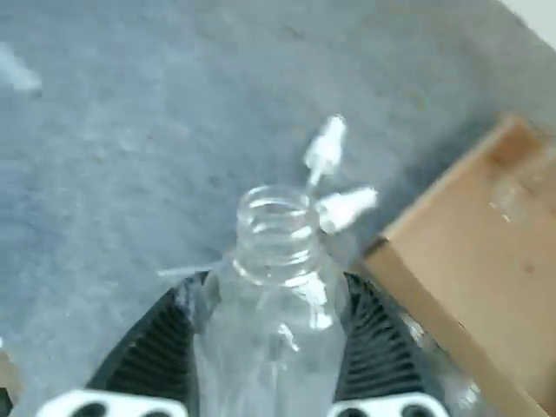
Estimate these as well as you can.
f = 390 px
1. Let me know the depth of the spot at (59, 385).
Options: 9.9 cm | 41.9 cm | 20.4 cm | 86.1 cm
20.4 cm
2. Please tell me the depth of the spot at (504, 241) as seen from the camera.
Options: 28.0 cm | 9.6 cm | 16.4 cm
28.0 cm
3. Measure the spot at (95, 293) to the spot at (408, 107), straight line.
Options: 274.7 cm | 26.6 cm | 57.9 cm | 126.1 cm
26.6 cm
